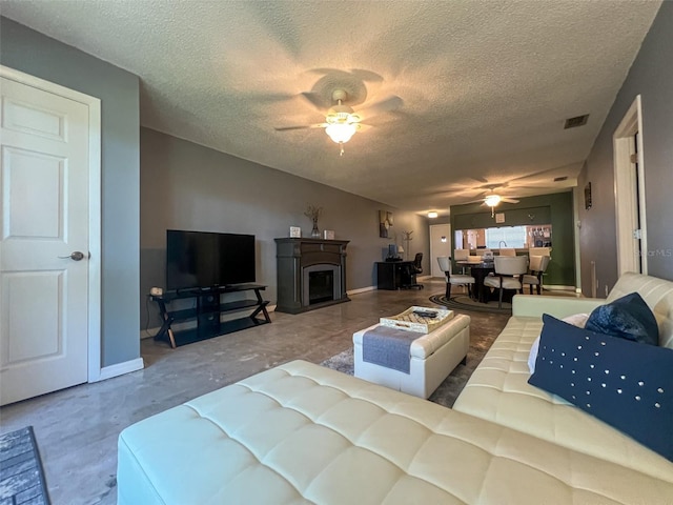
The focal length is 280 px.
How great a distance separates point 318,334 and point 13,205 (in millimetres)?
2810

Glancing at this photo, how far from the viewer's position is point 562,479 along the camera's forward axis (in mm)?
665

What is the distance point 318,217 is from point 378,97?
10.8ft

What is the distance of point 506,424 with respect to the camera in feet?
3.19

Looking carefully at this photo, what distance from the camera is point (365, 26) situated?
6.09 ft

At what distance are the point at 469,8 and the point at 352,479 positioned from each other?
247 centimetres

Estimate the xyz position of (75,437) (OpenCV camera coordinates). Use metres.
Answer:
(-1.43, 1.01, 1.52)

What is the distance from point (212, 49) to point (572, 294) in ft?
26.3

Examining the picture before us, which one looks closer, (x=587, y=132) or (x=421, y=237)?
(x=587, y=132)

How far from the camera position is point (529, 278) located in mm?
5098

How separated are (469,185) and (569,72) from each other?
3.76 meters

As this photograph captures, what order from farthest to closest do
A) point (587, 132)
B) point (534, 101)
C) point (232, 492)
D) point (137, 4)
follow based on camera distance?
point (587, 132)
point (534, 101)
point (137, 4)
point (232, 492)

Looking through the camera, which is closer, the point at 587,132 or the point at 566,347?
the point at 566,347

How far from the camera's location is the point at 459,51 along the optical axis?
2096 mm

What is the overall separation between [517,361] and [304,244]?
3774 mm

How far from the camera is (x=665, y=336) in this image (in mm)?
1056

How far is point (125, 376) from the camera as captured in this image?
2262mm

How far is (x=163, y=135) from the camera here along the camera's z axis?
348cm

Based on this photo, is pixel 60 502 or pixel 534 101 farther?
pixel 534 101

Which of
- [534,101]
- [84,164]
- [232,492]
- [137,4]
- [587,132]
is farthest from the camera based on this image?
[587,132]

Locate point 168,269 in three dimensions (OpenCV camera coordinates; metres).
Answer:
(-1.92, 0.20, 3.17)

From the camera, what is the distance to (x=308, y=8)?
1718mm

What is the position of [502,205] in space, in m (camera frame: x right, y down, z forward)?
(4.64, -1.31, 7.77)
